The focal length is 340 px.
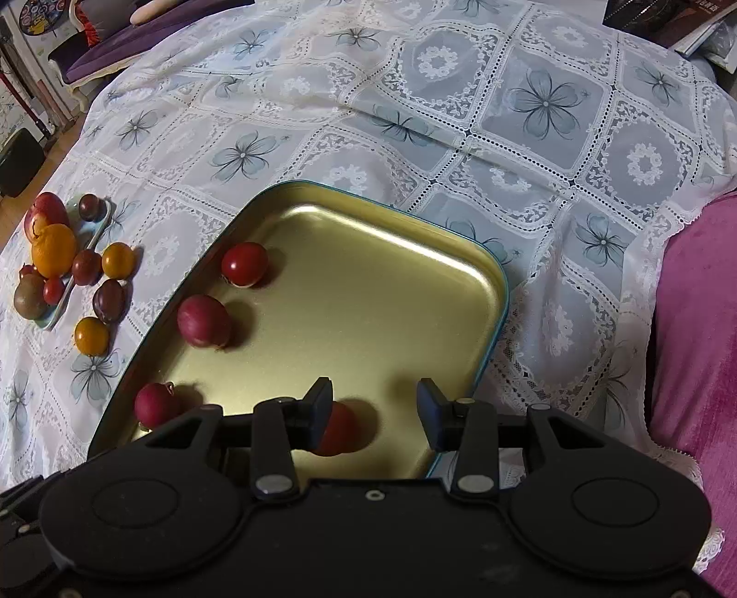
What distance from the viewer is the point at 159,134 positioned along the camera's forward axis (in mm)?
368

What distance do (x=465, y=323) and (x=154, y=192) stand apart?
353mm

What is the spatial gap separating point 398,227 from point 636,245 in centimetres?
23.2

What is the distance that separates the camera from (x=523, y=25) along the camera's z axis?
0.898 ft

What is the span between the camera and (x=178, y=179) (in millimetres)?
317

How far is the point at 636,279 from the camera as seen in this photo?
25.8 centimetres

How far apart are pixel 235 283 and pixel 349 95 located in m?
0.222

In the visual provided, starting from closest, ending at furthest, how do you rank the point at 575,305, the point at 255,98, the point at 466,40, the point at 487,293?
the point at 487,293 → the point at 575,305 → the point at 466,40 → the point at 255,98

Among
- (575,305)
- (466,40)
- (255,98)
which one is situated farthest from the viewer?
(255,98)

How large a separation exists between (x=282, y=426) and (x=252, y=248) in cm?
19.0

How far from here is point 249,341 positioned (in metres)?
0.236

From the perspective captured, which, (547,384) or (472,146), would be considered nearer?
(547,384)

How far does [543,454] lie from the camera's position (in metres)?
0.063

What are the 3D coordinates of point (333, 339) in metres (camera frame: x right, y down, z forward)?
(-0.030, 0.025, 0.231)

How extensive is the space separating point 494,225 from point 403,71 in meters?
0.212

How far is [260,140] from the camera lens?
0.321 m

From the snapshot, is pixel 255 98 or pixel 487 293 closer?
pixel 487 293

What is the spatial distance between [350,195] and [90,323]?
26.4 cm

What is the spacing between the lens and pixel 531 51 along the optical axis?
10.51 inches

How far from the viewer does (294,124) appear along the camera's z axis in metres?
0.327

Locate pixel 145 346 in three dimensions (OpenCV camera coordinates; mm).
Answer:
(-171, 32, 210)

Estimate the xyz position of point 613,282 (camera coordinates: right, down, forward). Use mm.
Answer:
(220, -19, 266)

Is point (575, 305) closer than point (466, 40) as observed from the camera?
Yes
